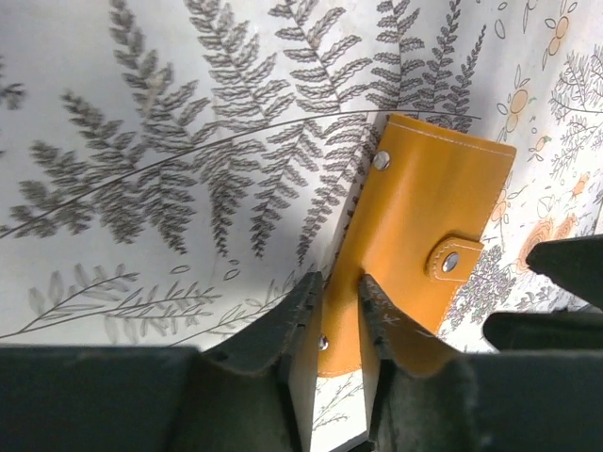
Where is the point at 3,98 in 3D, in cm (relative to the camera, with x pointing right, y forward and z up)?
(-5.6, 8.2, 2.4)

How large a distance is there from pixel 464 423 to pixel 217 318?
11.4cm

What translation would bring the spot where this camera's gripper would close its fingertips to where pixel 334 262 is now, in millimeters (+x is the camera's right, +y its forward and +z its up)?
(0, 6, 7)

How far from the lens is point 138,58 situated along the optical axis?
0.296ft

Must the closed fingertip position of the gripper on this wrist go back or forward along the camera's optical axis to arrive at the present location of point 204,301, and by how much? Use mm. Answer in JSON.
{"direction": "back", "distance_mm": 20}

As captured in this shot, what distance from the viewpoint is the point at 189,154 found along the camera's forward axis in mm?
106

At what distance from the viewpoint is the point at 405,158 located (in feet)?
0.429

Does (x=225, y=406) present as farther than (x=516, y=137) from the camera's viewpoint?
No

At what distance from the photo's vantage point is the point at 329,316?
0.155 m

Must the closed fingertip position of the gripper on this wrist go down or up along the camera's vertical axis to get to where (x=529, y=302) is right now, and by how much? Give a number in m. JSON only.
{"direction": "down", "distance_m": 0.042}

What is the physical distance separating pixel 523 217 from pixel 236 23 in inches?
8.12

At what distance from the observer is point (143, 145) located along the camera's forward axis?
9.9 centimetres

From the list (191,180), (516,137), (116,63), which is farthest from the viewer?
(516,137)

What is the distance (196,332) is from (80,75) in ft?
0.263

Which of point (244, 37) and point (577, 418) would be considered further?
point (244, 37)

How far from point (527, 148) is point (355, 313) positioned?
12.9 cm

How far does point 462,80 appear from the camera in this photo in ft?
0.490

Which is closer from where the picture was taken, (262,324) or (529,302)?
(262,324)

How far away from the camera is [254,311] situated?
5.59 inches

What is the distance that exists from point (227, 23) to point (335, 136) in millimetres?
46

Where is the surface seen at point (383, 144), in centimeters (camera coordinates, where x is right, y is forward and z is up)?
(2.8, 13.4, 2.7)

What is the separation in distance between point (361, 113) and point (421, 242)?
5.5 centimetres

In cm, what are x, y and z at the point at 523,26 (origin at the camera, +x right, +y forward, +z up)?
(9.0, 15.6, 8.1)

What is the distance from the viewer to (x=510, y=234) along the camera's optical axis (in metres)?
0.233

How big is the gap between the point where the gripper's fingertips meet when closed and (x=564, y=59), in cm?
15.7

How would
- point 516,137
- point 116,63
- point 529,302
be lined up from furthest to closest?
point 529,302 → point 516,137 → point 116,63

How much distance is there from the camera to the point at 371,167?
0.454 ft
